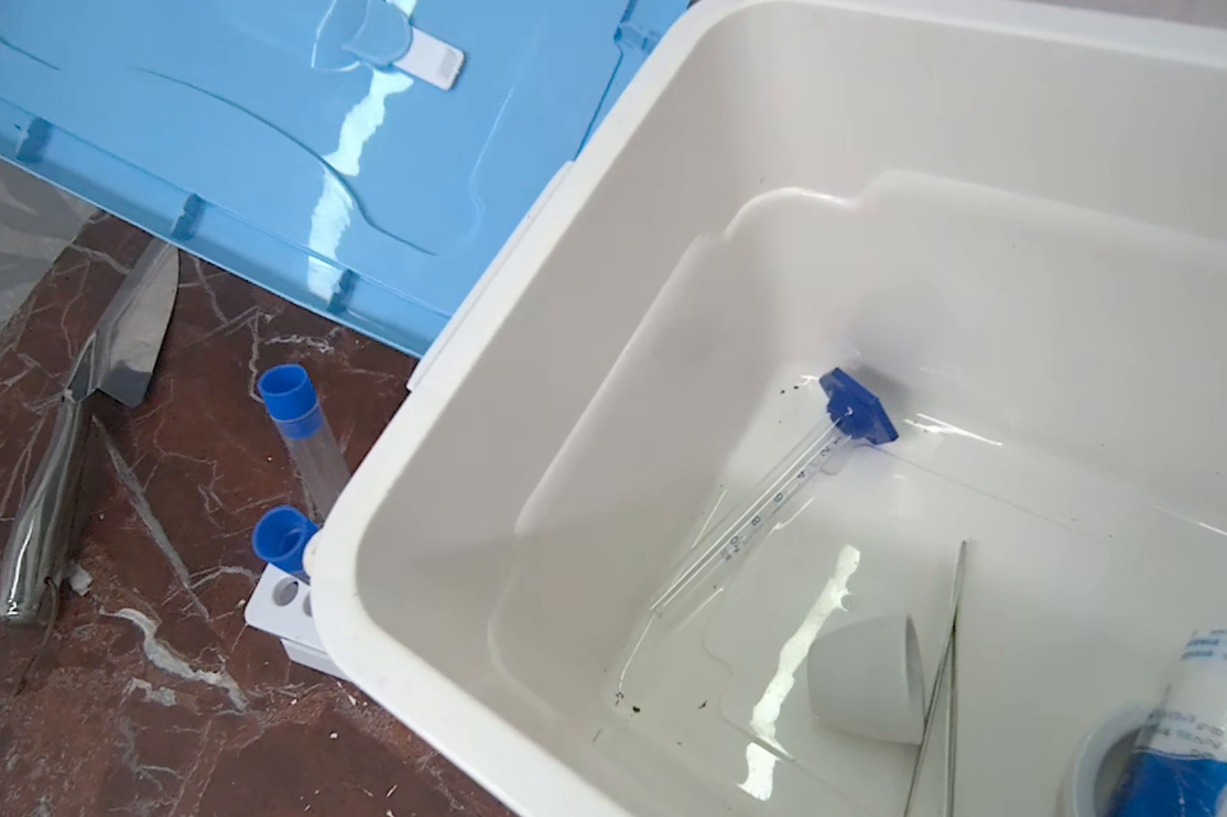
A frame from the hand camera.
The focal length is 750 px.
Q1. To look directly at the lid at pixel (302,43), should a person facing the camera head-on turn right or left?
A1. right

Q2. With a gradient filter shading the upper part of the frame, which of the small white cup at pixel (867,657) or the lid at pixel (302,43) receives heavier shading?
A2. the lid

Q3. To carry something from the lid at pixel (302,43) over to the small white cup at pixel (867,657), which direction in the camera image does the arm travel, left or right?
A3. right

